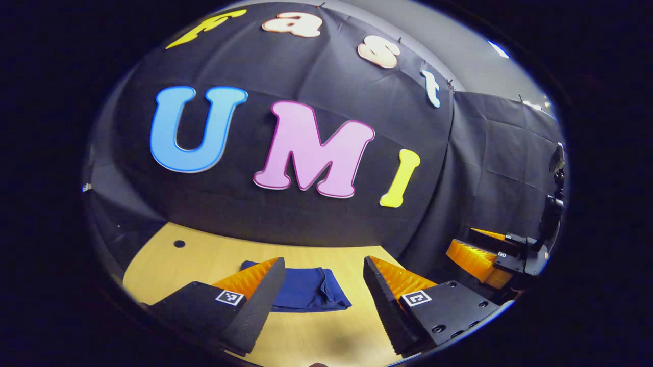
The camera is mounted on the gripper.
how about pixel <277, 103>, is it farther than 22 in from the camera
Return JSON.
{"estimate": false}
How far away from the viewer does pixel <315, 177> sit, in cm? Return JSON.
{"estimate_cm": 49.6}
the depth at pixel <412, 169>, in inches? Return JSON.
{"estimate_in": 26.3}
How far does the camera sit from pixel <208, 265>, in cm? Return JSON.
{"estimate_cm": 40.6}
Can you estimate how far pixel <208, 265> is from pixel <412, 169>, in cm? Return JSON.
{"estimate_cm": 95.3}
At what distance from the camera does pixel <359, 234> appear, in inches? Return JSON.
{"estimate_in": 28.1}
